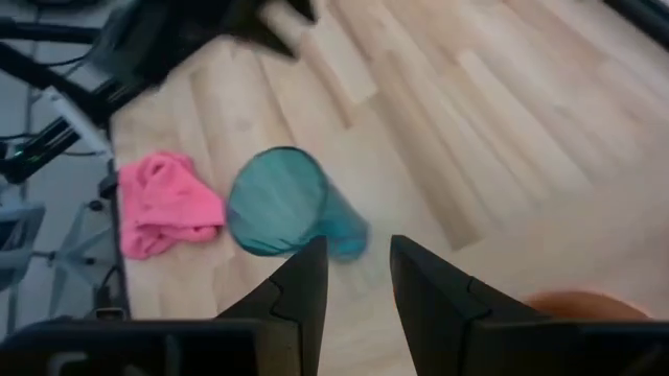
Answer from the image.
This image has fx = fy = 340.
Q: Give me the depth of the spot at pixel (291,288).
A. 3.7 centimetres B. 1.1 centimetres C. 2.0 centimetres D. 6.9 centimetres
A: D. 6.9 centimetres
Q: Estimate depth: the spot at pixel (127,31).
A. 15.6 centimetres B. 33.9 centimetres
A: A. 15.6 centimetres
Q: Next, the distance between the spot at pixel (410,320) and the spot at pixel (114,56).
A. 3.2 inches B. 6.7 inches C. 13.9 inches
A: B. 6.7 inches
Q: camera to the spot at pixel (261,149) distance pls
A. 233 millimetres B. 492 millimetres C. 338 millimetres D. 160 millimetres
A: B. 492 millimetres
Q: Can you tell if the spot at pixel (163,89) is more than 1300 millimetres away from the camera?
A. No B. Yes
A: A. No
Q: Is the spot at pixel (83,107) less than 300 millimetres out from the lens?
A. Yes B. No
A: B. No
